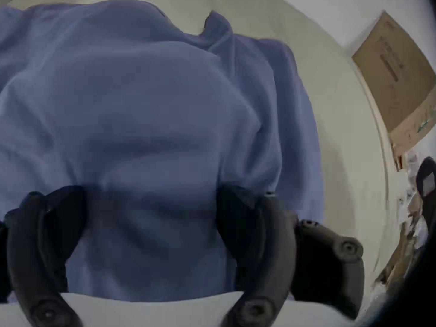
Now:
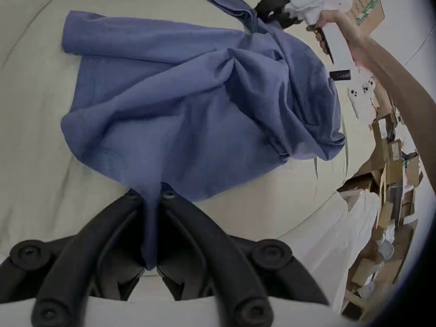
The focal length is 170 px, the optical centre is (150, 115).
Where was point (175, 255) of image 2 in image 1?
on the gripper
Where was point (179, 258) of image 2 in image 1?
on the gripper
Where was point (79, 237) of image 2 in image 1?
on the gripper
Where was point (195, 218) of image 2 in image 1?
on the gripper
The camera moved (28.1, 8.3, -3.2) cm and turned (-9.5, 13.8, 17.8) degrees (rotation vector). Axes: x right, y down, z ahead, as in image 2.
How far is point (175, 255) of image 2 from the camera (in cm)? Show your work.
Same point in image 1: it moves with the camera, so can't triangulate
Estimated depth ≈ 6.6 cm
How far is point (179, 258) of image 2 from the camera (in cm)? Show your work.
Same point in image 1: it moves with the camera, so can't triangulate
Estimated depth ≈ 6.1 cm
